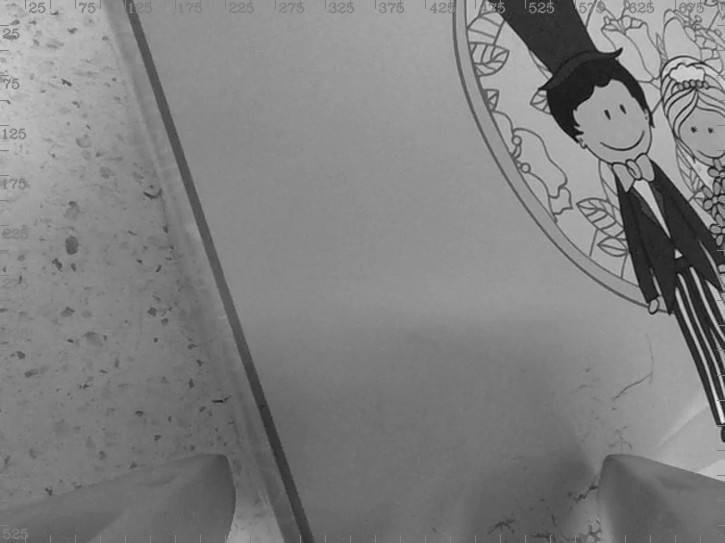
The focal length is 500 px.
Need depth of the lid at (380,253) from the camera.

3 inches

